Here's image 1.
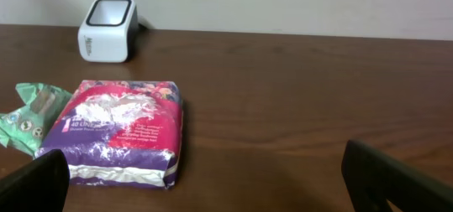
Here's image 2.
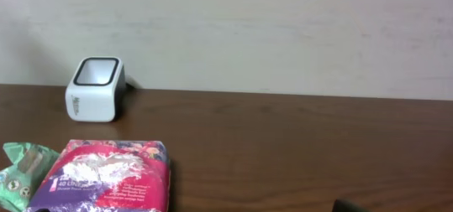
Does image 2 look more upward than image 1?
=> yes
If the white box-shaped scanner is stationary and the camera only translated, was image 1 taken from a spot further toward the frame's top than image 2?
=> no
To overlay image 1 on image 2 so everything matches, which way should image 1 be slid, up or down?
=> down
